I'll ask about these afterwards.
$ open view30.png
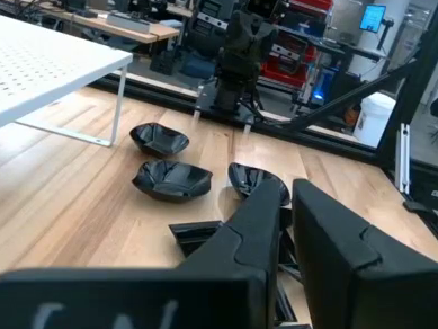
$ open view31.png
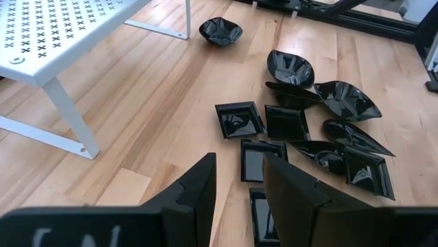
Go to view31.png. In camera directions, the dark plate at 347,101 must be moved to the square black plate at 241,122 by 7 inches to the left, 1 inch down and 1 inch back.
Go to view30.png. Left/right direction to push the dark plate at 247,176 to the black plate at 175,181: left.
